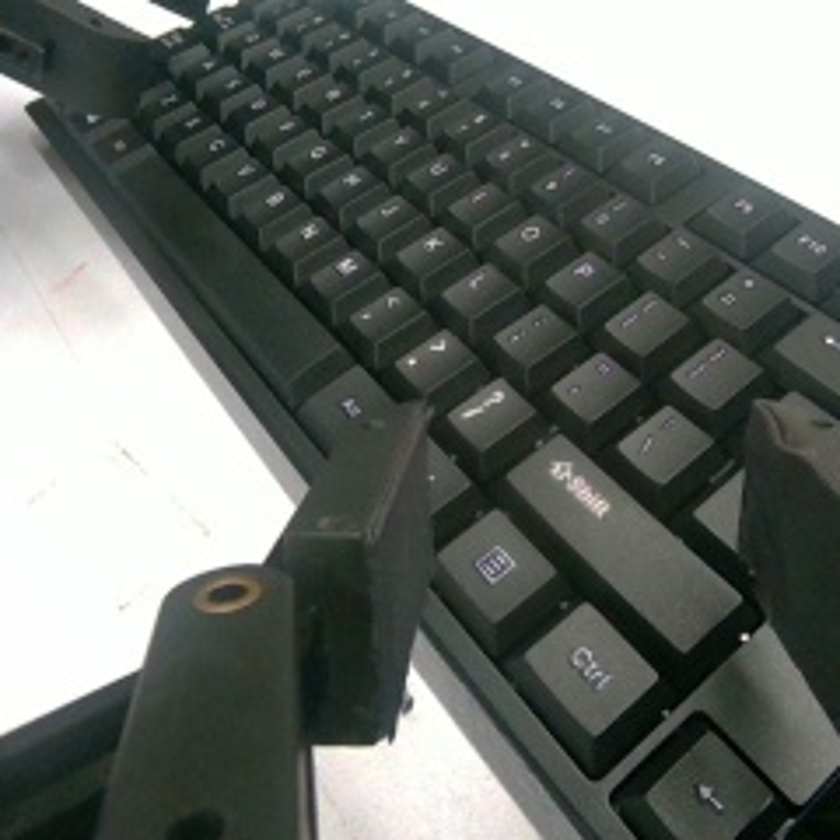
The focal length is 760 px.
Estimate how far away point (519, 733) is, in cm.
11.8
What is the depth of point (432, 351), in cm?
16.1
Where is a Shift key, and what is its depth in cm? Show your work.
Location: (677, 610)
Edges: (528, 460), (721, 653)
Size in pixels = √((721 - 528)² + (653 - 460)²) = 273 px
True size ≈ 4.7 cm
Depth = focal length × true size / size in pixels = 760 × 4.7 / 273 = 13.1 cm
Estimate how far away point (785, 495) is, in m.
0.088
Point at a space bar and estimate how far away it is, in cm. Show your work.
Location: (295, 358)
Edges: (201, 296), (249, 255)
Size in pixels = √((249 - 201)² + (296 - 255)²) = 63 px
True size ≈ 1.5 cm
Depth = focal length × true size / size in pixels = 760 × 1.5 / 63 = 18.1 cm
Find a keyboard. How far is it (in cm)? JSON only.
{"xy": [414, 229], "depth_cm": 18.8}
